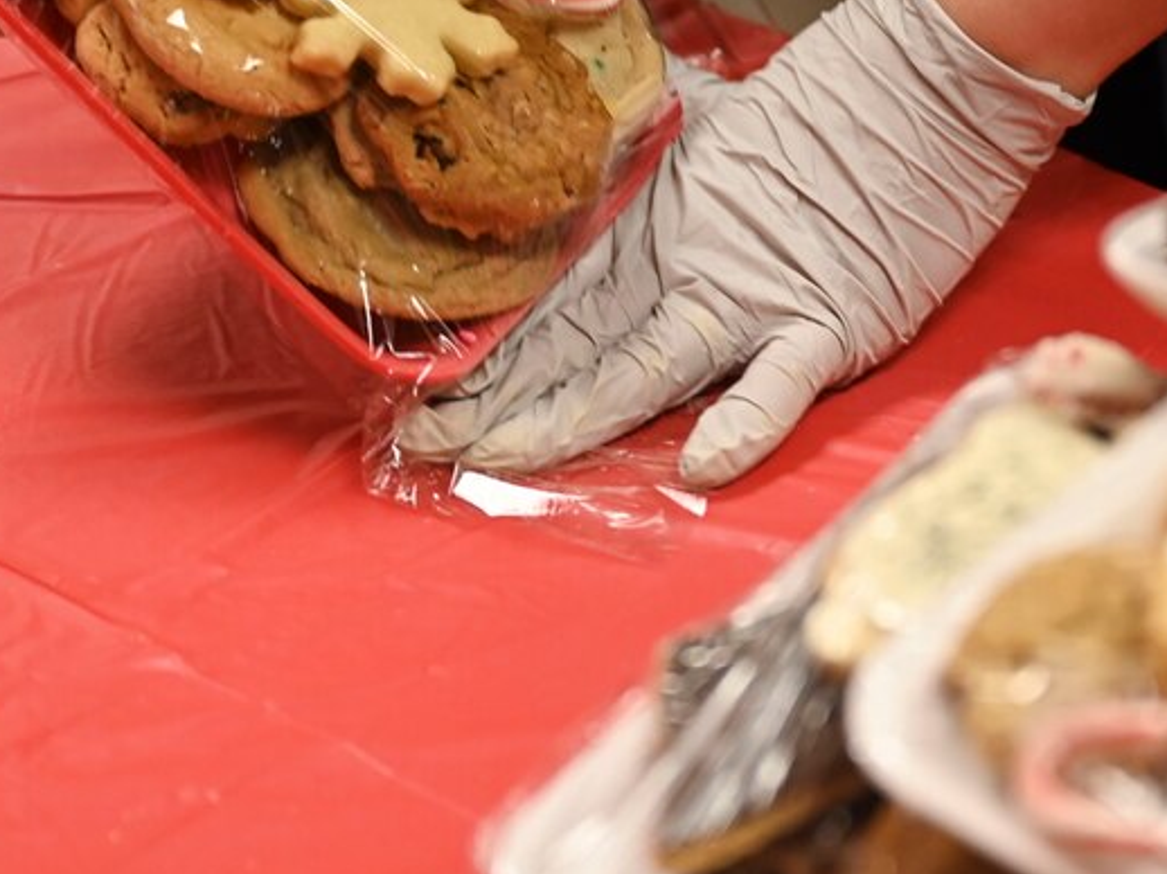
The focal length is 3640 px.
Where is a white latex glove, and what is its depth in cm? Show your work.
Position in the image: (771, 244)
Edge pixels: (471, 465), (1001, 64)
Span in pixels = √((1001 - 471)² + (465 - 64)²) = 665 px
Real span ≈ 19.0 cm
Distance from the camera = focal length · real span / span in pixels = 3640 · 19.0 / 665 = 104.0 cm
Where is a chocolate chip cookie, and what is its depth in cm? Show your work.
Position in the image: (379, 239)
Edge pixels: (237, 179), (528, 300)
Span in pixels = √((528 - 237)² + (300 - 179)²) = 315 px
Real span ≈ 8.4 cm
Distance from the camera = focal length · real span / span in pixels = 3640 · 8.4 / 315 = 97.1 cm
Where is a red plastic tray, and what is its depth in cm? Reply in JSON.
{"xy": [48, 34], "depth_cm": 95.0}
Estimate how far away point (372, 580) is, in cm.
94.3
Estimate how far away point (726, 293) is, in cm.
102.8
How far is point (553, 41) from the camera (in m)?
1.000
